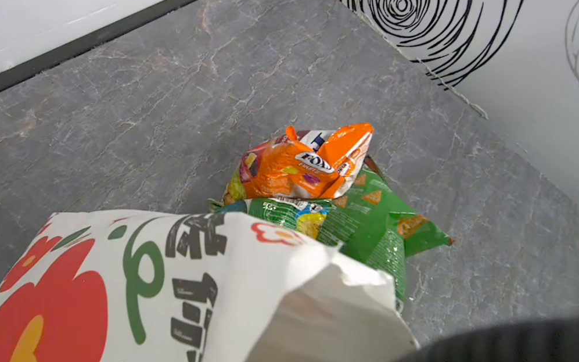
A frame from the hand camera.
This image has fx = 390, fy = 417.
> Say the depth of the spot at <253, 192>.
Approx. 368 millimeters.
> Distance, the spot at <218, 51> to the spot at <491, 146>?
Approx. 395 millimeters.
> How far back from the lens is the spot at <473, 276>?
Approx. 491 millimeters.
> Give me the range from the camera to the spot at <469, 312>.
Approx. 468 millimeters.
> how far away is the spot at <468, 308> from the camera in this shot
Approx. 471 millimeters.
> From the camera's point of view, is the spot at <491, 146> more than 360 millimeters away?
Yes.
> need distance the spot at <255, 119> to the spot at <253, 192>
Approx. 145 millimeters.
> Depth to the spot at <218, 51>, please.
Approx. 519 millimeters.
